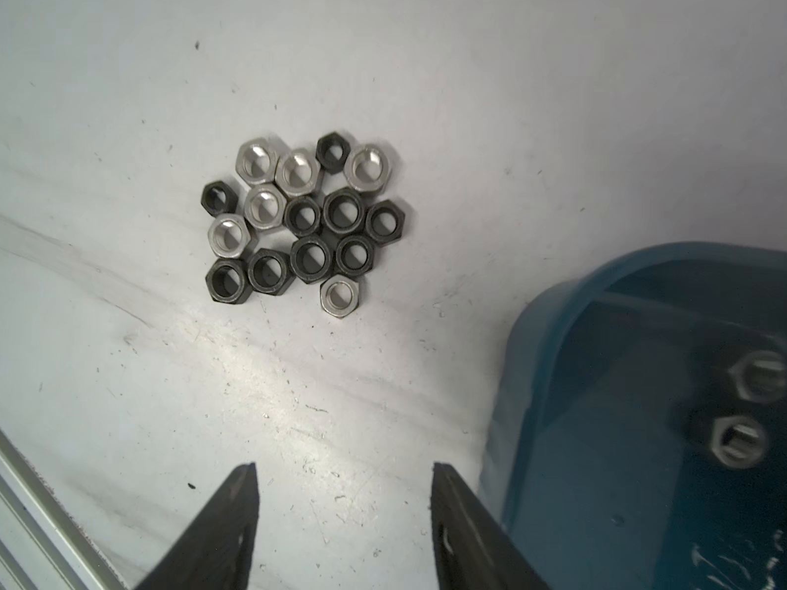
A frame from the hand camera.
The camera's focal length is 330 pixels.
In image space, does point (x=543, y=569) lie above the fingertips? No.
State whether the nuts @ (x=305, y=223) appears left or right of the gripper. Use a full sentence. To center on the nuts @ (x=305, y=223), the arm must translate left.
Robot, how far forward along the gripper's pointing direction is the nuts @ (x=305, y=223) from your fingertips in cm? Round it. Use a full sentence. For the fingertips to be even with the nuts @ (x=305, y=223), the arm must advance 12 cm.
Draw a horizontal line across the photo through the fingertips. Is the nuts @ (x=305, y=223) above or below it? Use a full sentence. The nuts @ (x=305, y=223) appears above the fingertips in the photo.
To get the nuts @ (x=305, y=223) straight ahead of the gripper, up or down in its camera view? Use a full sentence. To face the nuts @ (x=305, y=223) head-on, the arm should shift in its camera frame up.
